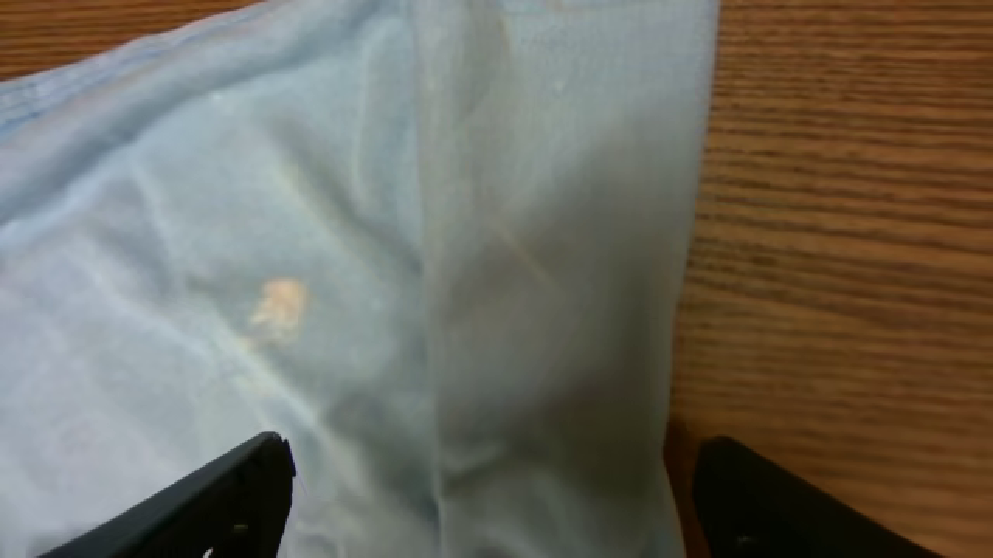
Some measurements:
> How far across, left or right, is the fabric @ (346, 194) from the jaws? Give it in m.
Close to 0.04m to the left.
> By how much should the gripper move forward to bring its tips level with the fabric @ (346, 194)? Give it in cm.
Approx. 6cm.
